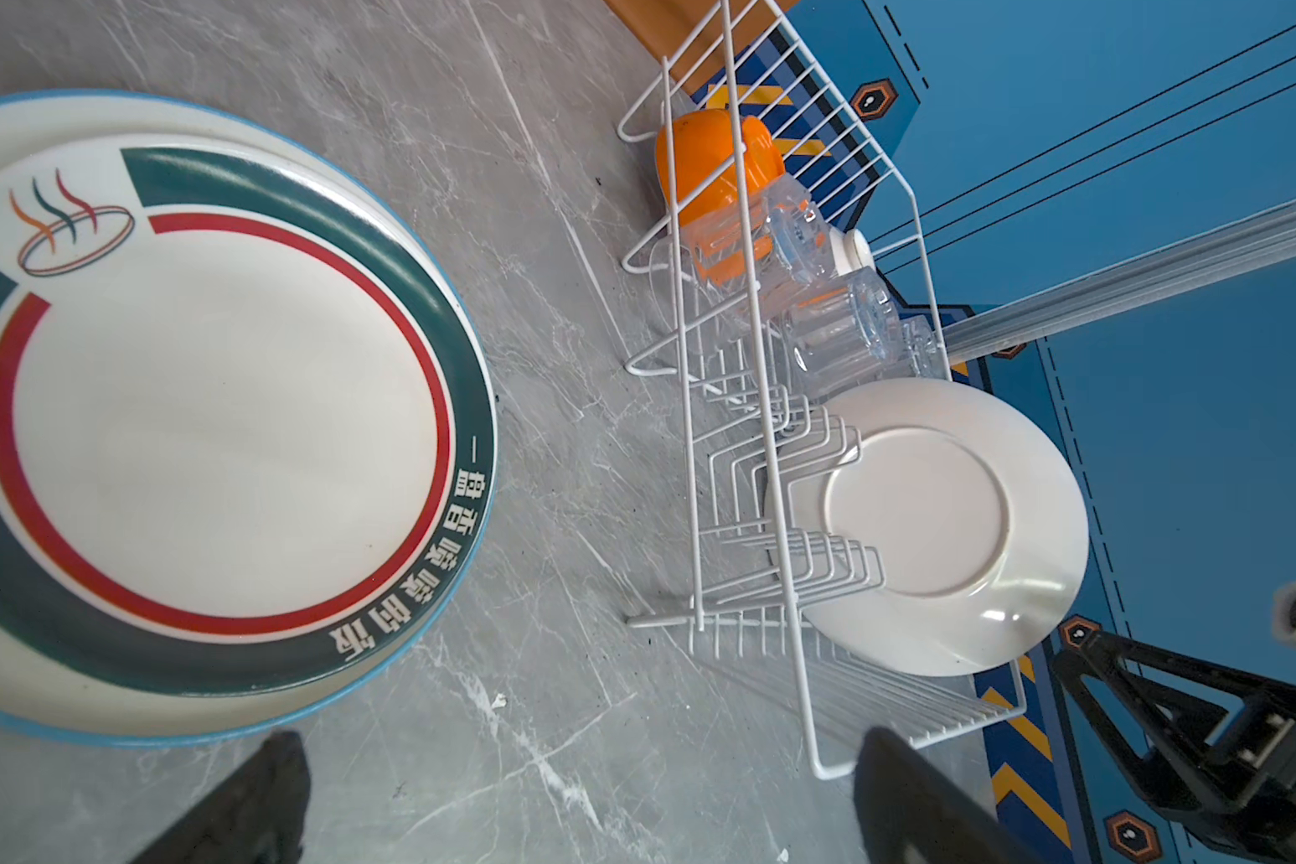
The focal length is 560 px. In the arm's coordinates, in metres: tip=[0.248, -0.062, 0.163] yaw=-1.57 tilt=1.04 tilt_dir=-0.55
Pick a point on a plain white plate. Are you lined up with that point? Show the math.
Plain white plate: pixel (12, 678)
Where the gripper would land, going straight down: (288, 717)
Offset right in the picture ~ -0.075 m
Offset up in the picture ~ 0.013 m
Picture right, in the arm's axes = (cos(yaw), sin(yaw)) = (cos(-1.57), sin(-1.57)) = (0.001, -1.000)
Picture up, in the arm's axes = (-sin(yaw), cos(yaw)) = (1.000, 0.001)
Move = offset right * picture right + offset up * picture up = -0.075 * (0.001, -1.000) + 0.013 * (1.000, 0.001) = (0.013, 0.075) m
Goal = tip + move = (0.248, -0.062) + (0.013, 0.075) = (0.261, 0.013) m
Length of the move = sqrt(0.013**2 + 0.075**2) = 0.076 m
Lined up (within 0.02 m)? 0.076 >= 0.02, so no
